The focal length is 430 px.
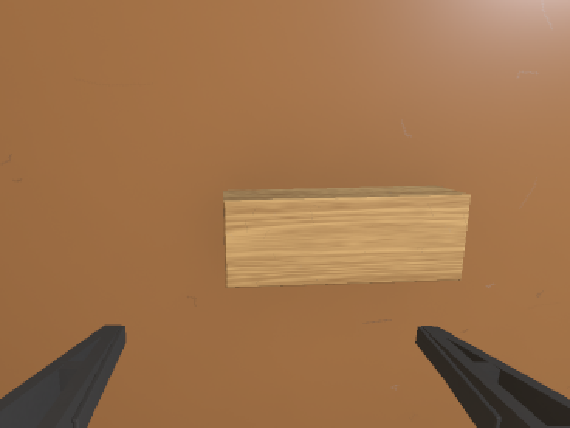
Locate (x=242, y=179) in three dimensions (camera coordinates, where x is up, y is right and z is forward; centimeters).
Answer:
(1.3, -1.7, 16.9)

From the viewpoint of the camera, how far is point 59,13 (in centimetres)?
14.8

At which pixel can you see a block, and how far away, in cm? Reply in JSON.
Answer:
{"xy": [343, 236], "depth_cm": 15.2}

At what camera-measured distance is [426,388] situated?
200mm

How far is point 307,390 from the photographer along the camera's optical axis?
19.2 centimetres

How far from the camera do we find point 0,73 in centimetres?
14.9

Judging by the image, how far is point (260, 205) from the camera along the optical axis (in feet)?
0.479

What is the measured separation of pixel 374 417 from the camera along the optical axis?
0.654ft

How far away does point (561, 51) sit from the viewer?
178mm

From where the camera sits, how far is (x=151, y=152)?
0.162 meters
